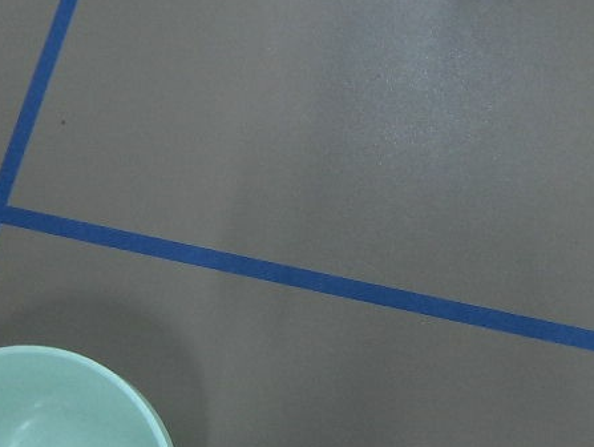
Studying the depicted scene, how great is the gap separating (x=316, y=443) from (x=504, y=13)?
0.26m

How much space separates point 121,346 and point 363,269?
0.13 metres

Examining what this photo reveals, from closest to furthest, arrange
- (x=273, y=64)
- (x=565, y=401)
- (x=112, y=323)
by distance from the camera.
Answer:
(x=565, y=401), (x=112, y=323), (x=273, y=64)

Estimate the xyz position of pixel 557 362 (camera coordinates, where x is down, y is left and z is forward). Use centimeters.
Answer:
(7.1, -13.3, 30.3)

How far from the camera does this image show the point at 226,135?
0.34 meters

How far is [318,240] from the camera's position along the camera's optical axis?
326mm

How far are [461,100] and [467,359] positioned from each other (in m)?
0.14

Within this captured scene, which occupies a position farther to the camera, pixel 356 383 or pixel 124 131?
pixel 124 131

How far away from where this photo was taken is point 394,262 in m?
0.32

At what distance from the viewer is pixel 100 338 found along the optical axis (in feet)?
1.06

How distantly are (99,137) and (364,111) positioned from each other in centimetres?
14.7

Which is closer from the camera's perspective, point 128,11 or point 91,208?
point 91,208

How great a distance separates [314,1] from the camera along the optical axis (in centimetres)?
35.5

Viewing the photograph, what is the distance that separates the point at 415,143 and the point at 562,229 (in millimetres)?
91

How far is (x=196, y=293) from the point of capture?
0.33m

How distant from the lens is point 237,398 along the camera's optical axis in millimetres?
312

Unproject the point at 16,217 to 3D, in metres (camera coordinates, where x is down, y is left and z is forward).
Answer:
(-0.003, 0.150, 0.341)

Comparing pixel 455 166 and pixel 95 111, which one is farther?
pixel 95 111

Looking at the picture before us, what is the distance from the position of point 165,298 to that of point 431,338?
0.459 ft

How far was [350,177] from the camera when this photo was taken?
1.087 ft

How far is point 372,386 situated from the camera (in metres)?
0.31

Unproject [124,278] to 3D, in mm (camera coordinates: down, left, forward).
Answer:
(29, 90, 329)

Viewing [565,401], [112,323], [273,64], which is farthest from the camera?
[273,64]
